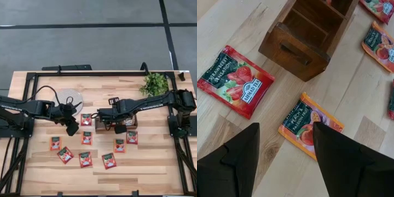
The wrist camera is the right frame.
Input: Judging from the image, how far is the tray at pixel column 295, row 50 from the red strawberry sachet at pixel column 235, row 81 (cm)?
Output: Close to 8.0cm.
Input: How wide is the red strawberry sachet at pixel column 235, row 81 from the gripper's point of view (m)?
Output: roughly 0.071m
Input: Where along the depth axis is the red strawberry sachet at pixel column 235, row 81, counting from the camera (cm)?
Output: The camera is 21.5cm from the red strawberry sachet at pixel column 235, row 81.
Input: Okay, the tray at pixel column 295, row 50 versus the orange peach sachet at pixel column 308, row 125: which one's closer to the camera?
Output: The tray is closest.
